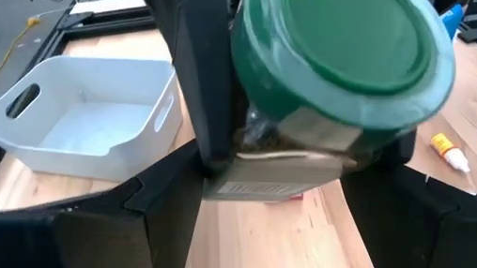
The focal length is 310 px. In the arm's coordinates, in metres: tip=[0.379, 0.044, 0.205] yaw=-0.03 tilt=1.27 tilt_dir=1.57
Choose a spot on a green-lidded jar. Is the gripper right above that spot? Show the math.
Green-lidded jar: pixel (342, 48)
Going straight down, the gripper lands: below the picture
Gap right in the picture ≈ 0.014 m
Gap up in the picture ≈ -0.022 m (as if seen from straight overhead; perspective puts the point's pixel above the landing spot)
Picture right, in the arm's axes = (cos(yaw), sin(yaw)) = (cos(-0.03), sin(-0.03)) = (1.000, -0.030)
Picture up, in the arm's axes = (-sin(yaw), cos(yaw)) = (0.030, 1.000)
Move = gap right · picture right + gap up · picture up = 0.014 · (1.000, -0.030) + (-0.022) · (0.030, 1.000) = (0.013, -0.022) m
Goal = tip + move = (0.379, 0.044) + (0.013, -0.022) = (0.392, 0.022) m
Length of the move = √(0.013² + (-0.022)²) = 0.026 m
Lined up (within 0.02 m)? 0.026 ≥ 0.02, so no
